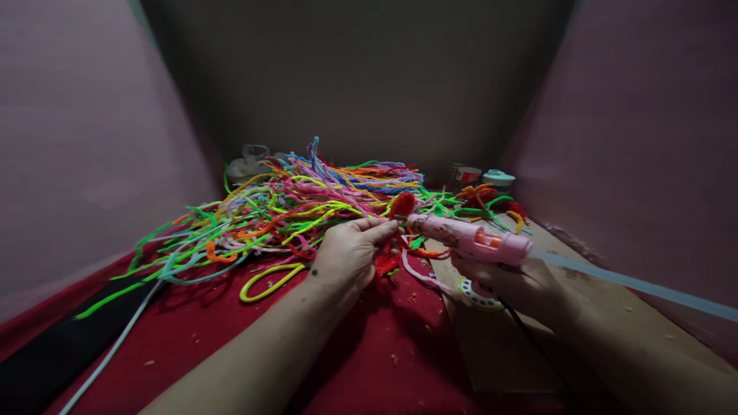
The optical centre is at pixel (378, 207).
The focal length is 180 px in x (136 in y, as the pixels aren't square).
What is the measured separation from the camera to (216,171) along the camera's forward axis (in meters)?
0.465

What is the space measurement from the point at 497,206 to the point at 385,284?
385 millimetres

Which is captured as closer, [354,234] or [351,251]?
[351,251]

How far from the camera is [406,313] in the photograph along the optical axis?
0.221 meters

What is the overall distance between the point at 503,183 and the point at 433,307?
0.388 m

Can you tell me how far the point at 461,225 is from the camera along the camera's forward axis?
155mm

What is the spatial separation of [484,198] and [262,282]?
0.480 metres

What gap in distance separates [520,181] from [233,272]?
606 millimetres

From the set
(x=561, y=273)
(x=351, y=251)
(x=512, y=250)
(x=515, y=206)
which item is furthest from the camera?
(x=515, y=206)

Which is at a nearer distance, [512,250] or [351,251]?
[512,250]

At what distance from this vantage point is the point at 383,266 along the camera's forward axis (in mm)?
279

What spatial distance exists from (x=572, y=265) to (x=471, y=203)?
0.740ft

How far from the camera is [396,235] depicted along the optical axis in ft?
0.701

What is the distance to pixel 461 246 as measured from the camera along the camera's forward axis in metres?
0.158

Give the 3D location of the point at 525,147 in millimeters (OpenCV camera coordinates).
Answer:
(339, -183, 421)

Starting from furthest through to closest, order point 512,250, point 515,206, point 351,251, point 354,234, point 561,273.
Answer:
point 515,206 > point 561,273 > point 354,234 > point 351,251 > point 512,250

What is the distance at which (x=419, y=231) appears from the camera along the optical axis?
18.3 centimetres

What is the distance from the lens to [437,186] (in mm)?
538

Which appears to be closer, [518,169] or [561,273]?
[561,273]

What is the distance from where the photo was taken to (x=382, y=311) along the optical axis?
225 mm

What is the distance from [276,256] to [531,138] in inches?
24.01

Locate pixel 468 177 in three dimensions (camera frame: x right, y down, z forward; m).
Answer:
(0.225, -0.097, 0.456)

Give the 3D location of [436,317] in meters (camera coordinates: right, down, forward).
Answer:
(0.069, 0.175, 0.217)
